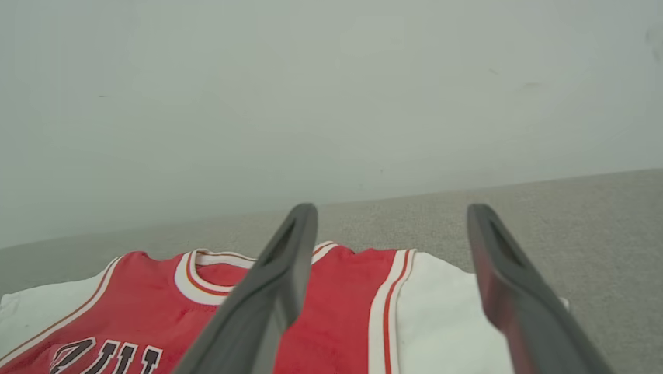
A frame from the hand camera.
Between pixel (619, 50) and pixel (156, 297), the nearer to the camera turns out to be pixel (156, 297).
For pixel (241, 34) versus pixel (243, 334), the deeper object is pixel (241, 34).
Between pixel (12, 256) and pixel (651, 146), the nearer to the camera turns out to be pixel (651, 146).
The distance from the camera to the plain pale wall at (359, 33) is 0.514 m.
